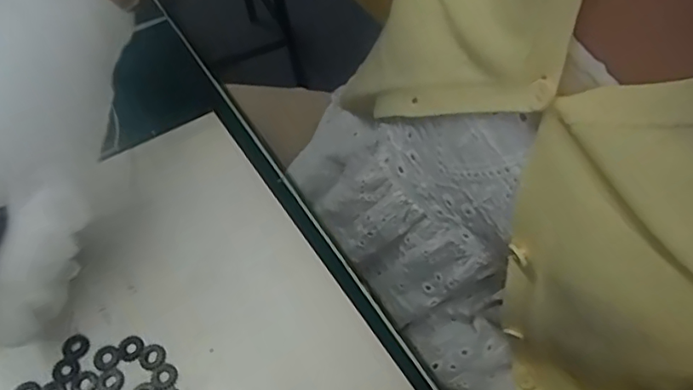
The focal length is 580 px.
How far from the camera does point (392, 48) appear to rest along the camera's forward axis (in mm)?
314

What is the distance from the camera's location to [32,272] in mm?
219

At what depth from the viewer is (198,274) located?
26.4 cm

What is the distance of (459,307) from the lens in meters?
0.388

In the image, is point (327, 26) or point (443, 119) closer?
point (443, 119)

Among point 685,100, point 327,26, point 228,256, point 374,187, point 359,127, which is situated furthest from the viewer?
point 327,26

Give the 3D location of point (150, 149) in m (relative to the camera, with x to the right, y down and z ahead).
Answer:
(-0.105, -0.024, 0.312)

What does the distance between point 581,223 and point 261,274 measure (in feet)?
0.465

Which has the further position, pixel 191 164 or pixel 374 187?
pixel 374 187

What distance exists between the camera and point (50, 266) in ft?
0.733

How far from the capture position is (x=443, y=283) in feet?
1.211

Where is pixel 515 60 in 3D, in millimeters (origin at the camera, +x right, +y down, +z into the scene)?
(71, -56, 243)

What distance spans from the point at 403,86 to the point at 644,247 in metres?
0.141

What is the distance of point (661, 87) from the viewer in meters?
0.211

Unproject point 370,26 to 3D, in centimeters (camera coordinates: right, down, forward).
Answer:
(6.8, -47.0, 162.5)

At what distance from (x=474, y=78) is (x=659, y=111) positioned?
78 millimetres

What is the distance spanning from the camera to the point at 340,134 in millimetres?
465

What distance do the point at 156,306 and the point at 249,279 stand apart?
0.042m

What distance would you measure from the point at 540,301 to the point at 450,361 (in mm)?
122

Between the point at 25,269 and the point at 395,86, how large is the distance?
0.198 m

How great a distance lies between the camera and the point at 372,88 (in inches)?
13.97

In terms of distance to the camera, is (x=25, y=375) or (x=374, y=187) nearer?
(x=25, y=375)

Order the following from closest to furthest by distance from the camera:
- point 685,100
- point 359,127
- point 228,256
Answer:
1. point 685,100
2. point 228,256
3. point 359,127
